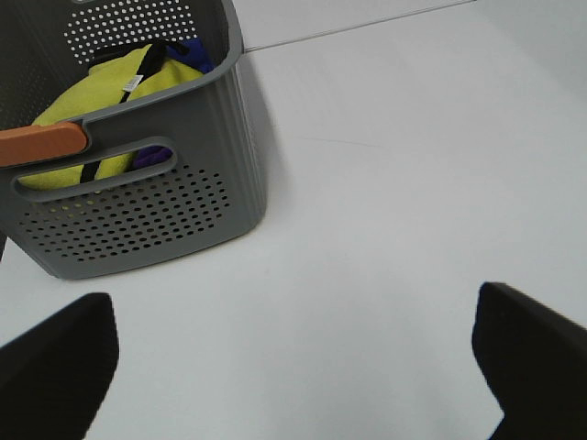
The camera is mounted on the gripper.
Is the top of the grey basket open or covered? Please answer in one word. Open
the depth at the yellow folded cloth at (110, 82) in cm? 47.1
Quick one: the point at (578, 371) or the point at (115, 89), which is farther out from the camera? point at (115, 89)
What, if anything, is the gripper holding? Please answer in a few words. Nothing at all
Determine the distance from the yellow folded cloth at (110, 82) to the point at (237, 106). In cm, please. 20.6
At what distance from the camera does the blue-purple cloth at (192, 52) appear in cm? 56.0
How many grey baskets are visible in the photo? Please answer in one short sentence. There is one grey basket visible.
